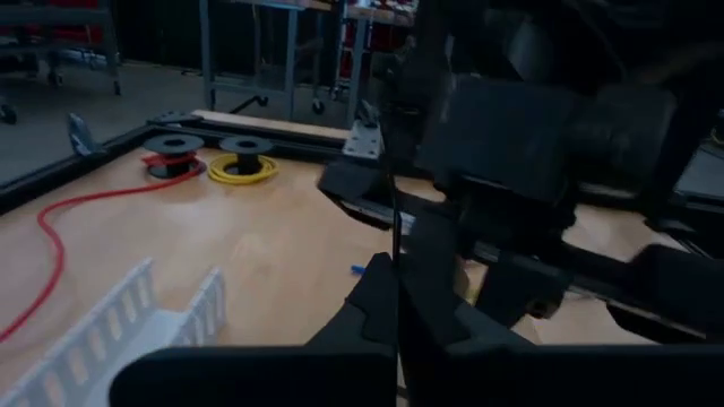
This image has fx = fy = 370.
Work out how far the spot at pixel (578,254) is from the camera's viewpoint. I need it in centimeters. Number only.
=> 17.0
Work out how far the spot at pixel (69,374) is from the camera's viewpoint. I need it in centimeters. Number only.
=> 18.2
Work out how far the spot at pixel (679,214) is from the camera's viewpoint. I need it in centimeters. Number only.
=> 49.7
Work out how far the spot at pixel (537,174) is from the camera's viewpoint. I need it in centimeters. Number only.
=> 11.7
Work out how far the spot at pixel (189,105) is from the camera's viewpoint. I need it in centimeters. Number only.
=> 330.1
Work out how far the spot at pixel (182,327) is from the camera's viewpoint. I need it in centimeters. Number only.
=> 19.4
